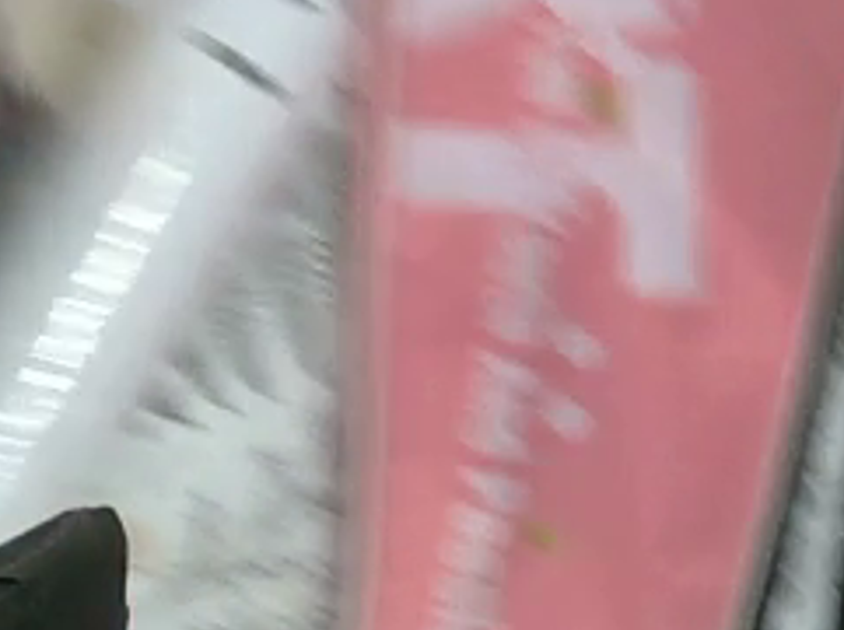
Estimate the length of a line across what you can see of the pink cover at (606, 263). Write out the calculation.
True span ≈ 15.4 cm
Edge pixels: (359, 239), (826, 285)
Span in the image = √((826 - 359)² + (285 - 239)²) = 469 px
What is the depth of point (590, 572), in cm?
40.2
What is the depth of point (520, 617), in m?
0.40
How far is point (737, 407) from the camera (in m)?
0.43
